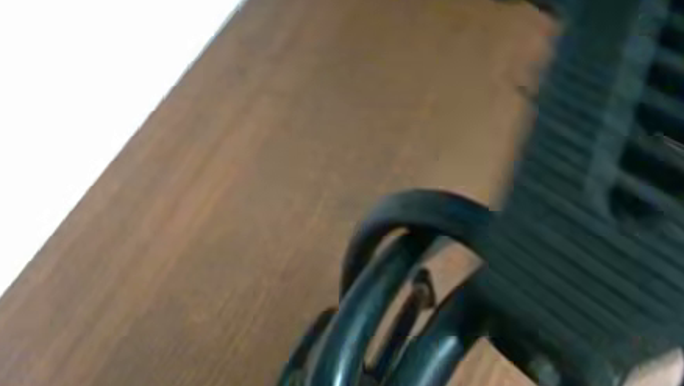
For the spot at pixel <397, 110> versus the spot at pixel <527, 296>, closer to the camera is the spot at pixel <527, 296>.
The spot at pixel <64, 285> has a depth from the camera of 449 millimetres.
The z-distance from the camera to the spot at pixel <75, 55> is 464 millimetres.
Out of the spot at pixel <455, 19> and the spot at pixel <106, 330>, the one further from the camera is the spot at pixel <455, 19>.
